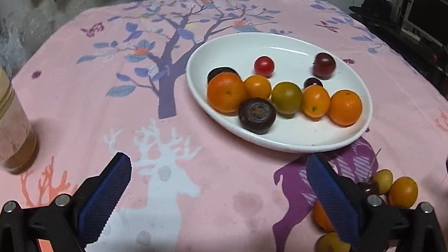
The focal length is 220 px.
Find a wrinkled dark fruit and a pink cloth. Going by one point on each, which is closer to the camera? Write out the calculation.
Wrinkled dark fruit: at (257, 113), depth ≈ 21.8 cm
Pink cloth: at (208, 234), depth ≈ 15.0 cm
Comparison: 15.0 < 21.8
Answer: pink cloth
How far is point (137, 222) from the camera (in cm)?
15.1
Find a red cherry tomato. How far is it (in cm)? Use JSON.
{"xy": [263, 64], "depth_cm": 30.0}
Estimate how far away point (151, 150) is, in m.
0.21
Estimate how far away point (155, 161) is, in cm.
20.3
